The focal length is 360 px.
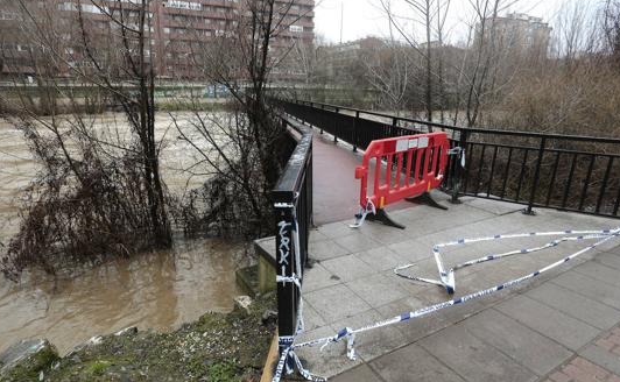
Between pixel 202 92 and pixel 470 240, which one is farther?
pixel 202 92

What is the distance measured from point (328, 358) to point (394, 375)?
44 centimetres

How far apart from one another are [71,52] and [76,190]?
2501mm

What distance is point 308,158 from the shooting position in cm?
371

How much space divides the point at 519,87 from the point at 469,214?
7.73 metres

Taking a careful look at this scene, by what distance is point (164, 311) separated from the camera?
5215mm

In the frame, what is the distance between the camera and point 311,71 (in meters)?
24.9

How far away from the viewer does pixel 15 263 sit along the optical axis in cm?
607

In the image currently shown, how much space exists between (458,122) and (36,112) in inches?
484

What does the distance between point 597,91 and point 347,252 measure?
31.3 ft

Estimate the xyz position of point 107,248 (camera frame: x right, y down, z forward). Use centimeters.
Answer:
(-370, 105, 658)

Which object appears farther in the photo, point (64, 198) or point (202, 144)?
point (202, 144)

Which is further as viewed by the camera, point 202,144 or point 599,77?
point 202,144

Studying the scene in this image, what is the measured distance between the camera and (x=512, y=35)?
418 inches

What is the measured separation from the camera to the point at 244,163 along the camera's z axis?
695 centimetres

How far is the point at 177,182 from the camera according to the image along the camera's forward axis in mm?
10662

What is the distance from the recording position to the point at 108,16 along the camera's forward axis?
5.53 metres

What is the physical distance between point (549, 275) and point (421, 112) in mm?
13370

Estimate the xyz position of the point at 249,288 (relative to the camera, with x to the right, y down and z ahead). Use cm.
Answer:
(-71, 114, 425)

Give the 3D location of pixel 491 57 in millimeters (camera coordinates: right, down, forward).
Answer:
(4586, -3382, 9027)

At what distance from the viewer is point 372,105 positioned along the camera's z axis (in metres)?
23.3

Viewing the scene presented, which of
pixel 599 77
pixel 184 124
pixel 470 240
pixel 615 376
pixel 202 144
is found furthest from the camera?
pixel 184 124

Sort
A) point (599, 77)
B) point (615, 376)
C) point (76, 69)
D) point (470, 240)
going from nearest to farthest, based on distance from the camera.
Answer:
1. point (615, 376)
2. point (470, 240)
3. point (76, 69)
4. point (599, 77)
